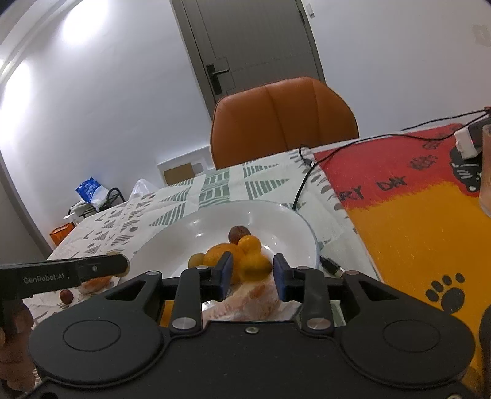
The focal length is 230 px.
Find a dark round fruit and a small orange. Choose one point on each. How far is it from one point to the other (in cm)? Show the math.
Dark round fruit: at (237, 232), depth: about 24.8 cm
Small orange: at (249, 243), depth: about 22.0 cm
Gap across the image: about 1.5 cm
Depth gap = 24.8 - 22.0 = 2.8 cm
Distance = sqrt(gap across the image^2 + depth gap^2) = sqrt(1.5^2 + 2.8^2) = 3.2 cm
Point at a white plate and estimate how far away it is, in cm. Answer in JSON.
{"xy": [282, 230], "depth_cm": 22.7}
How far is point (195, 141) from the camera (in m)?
1.639
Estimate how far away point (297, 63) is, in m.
1.383
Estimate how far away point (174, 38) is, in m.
1.252
